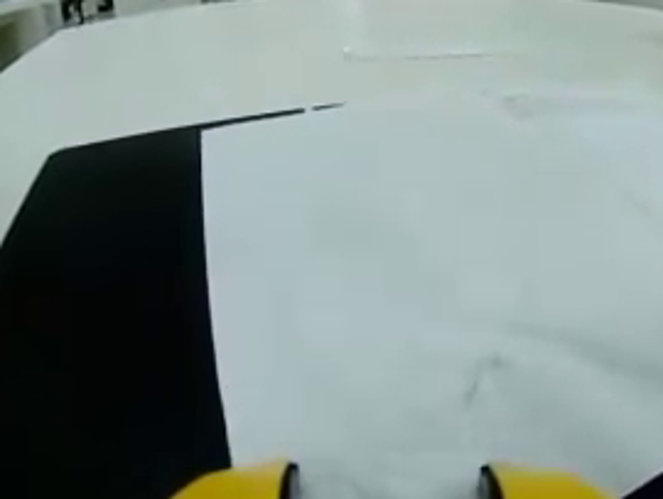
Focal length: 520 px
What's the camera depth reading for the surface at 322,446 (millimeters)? The depth at the surface at 322,446 is 132 mm.
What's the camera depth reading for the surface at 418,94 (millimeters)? The depth at the surface at 418,94 is 354 mm.
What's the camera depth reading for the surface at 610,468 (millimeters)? The depth at the surface at 610,468 is 113 mm.
